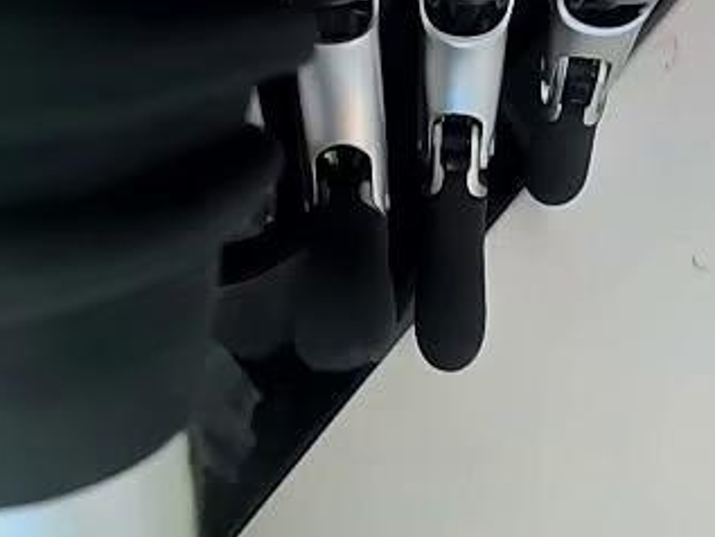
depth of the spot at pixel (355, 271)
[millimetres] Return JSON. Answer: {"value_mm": 131}
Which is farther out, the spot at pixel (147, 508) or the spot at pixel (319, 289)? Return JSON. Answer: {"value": "spot at pixel (319, 289)"}
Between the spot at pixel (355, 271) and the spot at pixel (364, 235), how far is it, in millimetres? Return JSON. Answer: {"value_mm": 7}
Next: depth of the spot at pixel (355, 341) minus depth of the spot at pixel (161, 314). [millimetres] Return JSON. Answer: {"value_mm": 73}
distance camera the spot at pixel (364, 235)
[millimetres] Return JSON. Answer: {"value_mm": 130}
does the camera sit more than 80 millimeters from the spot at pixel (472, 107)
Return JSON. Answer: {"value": true}
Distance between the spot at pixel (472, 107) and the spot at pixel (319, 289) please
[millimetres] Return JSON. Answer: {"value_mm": 46}
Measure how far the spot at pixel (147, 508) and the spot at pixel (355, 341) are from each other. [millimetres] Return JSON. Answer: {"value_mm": 68}
